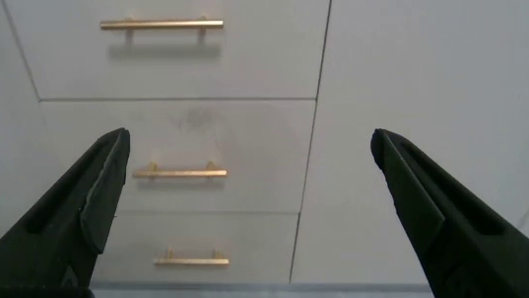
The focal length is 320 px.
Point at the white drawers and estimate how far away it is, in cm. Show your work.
Location: (181, 67)
Opposite edges: (18, 33), (321, 33)
Apparent size = 321 - 18 = 303 px
Real size ≈ 39.1 cm
Distance from the camera = focal length · real size / apparent size = 320 · 39.1 / 303 = 41.3 cm
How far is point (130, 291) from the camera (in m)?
0.82
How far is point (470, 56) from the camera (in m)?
0.43
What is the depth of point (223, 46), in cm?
42.0
